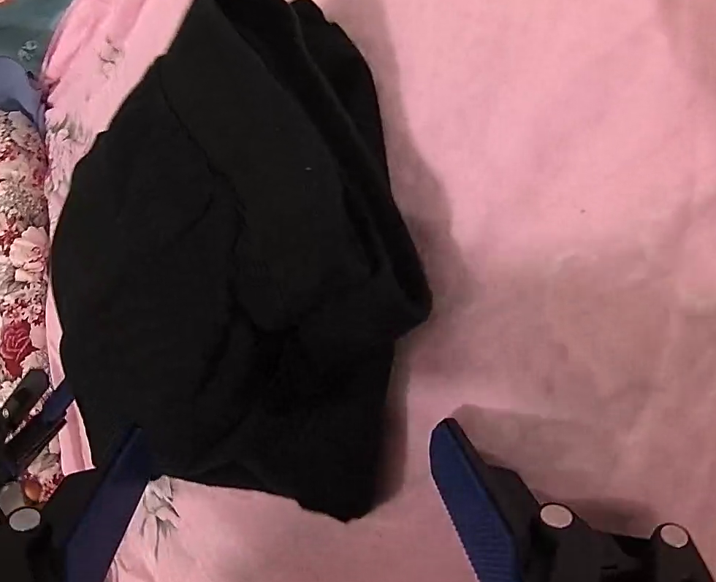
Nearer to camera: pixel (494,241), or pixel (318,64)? pixel (494,241)
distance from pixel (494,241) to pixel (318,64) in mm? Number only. 85
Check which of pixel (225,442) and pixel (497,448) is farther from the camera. pixel (225,442)
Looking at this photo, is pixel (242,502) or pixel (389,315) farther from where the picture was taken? pixel (242,502)
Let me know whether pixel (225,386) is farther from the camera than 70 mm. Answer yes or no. yes
